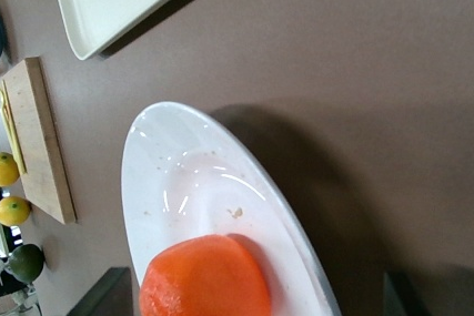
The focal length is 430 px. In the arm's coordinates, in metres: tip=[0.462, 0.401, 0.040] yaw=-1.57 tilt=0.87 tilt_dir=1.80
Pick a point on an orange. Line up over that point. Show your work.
Orange: pixel (204, 298)
Where the gripper would land: (343, 236)
Offset right in the image ≈ -0.050 m
Offset up in the image ≈ -0.040 m
Image right, in the arm's axes = (cos(yaw), sin(yaw)) = (cos(-1.57), sin(-1.57)) = (0.001, -1.000)
Image up, in the arm's axes = (-sin(yaw), cos(yaw)) = (1.000, 0.001)
Move = offset right × image right + offset up × image up = -0.050 × (0.001, -1.000) + (-0.040) × (1.000, 0.001) = (-0.040, 0.050) m
Target = tip + move = (0.462, 0.401) + (-0.040, 0.050) = (0.422, 0.451) m
Length of the move = √((-0.040)² + 0.050²) = 0.064 m
Lined up to begin with (within 0.02 m)? 0.064 ≥ 0.02, so no
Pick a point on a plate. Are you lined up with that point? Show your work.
Plate: pixel (192, 182)
Where the gripper would land: (343, 236)
Offset right in the image ≈ -0.116 m
Offset up in the image ≈ -0.009 m (measured in the arm's xy plane; from this camera angle, the point appears above the landing spot)
Image right, in the arm's axes = (cos(yaw), sin(yaw)) = (cos(-1.57), sin(-1.57)) = (0.001, -1.000)
Image up, in the arm's axes = (-sin(yaw), cos(yaw)) = (1.000, 0.001)
Move = offset right × image right + offset up × image up = -0.116 × (0.001, -1.000) + (-0.009) × (1.000, 0.001) = (-0.009, 0.116) m
Target = tip + move = (0.462, 0.401) + (-0.009, 0.116) = (0.453, 0.517) m
Length of the move = √((-0.009)² + 0.116²) = 0.116 m
Lined up (within 0.02 m)? 0.116 ≥ 0.02, so no
